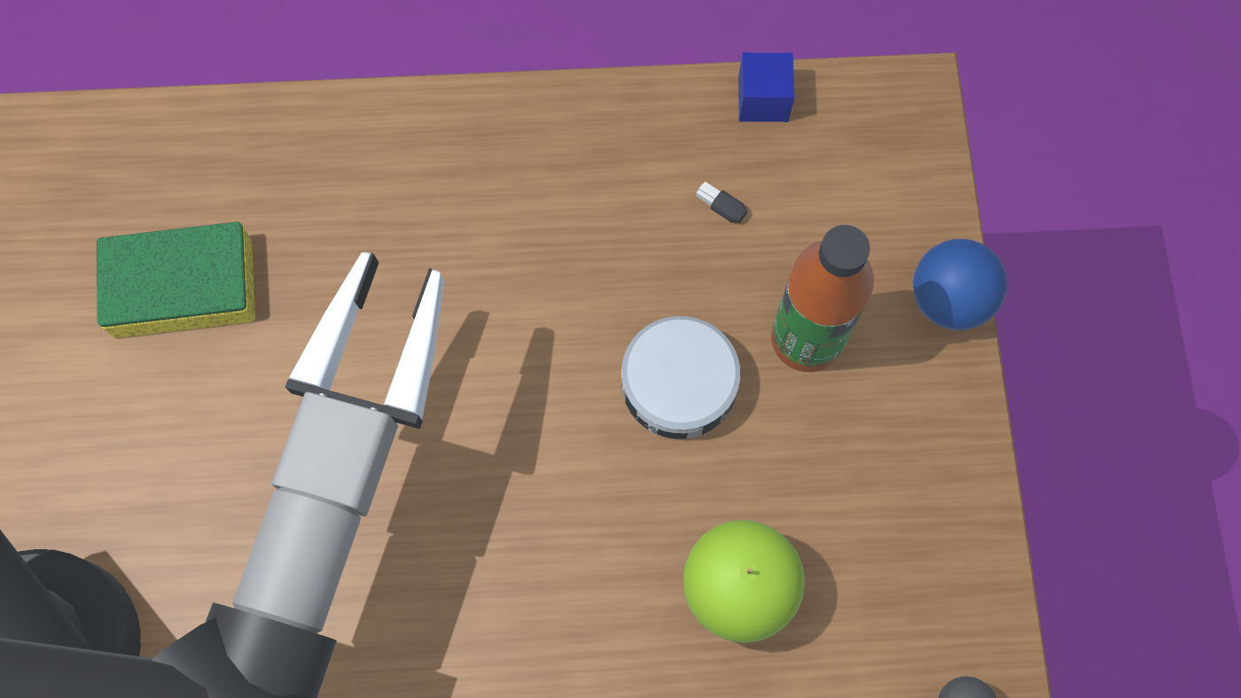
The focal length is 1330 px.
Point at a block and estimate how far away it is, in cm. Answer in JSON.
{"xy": [766, 87], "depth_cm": 101.3}
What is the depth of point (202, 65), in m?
1.83
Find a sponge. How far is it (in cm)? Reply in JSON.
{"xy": [175, 280], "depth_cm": 97.0}
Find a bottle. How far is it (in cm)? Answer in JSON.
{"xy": [823, 299], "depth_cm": 85.7}
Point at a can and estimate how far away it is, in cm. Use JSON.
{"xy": [680, 377], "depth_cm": 94.4}
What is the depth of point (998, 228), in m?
1.76
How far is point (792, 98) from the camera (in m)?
1.01
